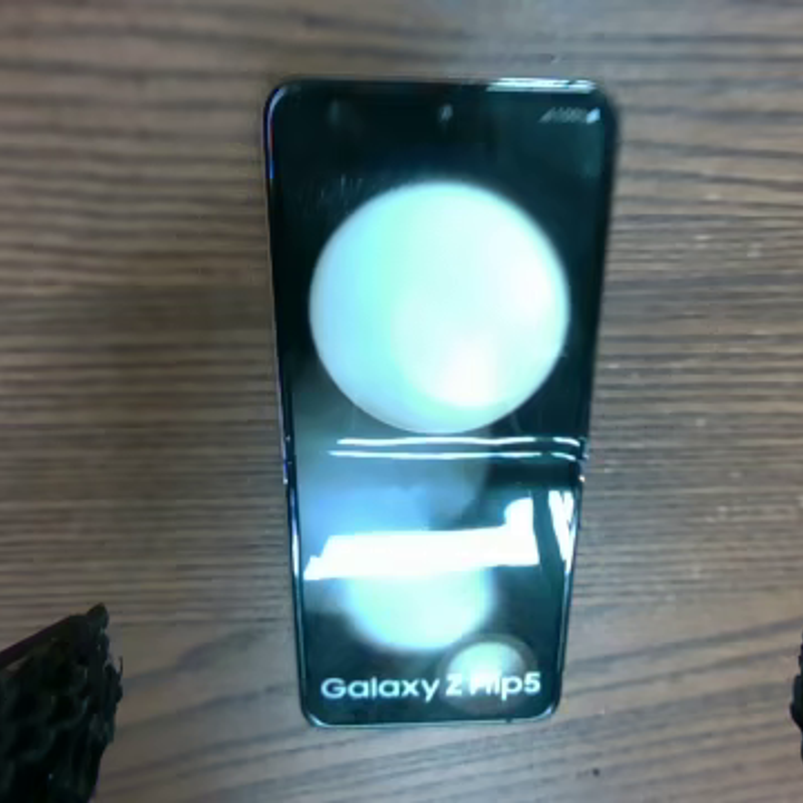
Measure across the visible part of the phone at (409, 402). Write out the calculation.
Physical span ≈ 7.0 cm
Opposite edges: (279, 402), (589, 402)
Span in the image = 589 − 279 = 310 px
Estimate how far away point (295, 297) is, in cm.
15.3
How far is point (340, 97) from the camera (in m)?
0.140
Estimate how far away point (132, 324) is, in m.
0.161
